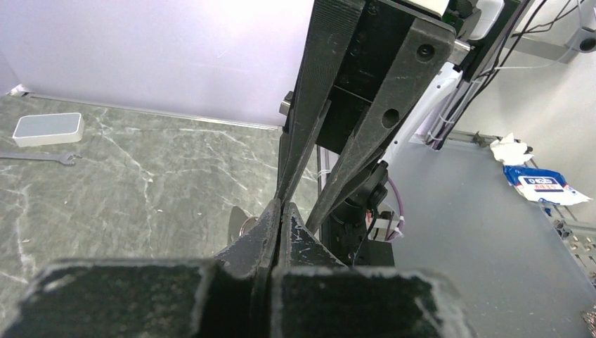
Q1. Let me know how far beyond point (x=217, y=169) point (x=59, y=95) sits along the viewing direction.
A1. 4.6 inches farther.

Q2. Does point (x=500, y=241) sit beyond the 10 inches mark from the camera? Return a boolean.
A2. True

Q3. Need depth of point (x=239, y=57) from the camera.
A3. About 25.7 inches.

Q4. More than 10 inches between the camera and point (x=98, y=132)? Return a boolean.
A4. True

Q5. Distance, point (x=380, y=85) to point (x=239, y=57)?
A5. About 22.0 inches, straight-line.

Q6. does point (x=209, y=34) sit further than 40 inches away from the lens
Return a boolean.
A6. False

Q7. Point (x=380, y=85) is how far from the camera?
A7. That's 6.2 inches.

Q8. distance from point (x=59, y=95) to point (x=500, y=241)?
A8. Around 40.5 inches, point to point.

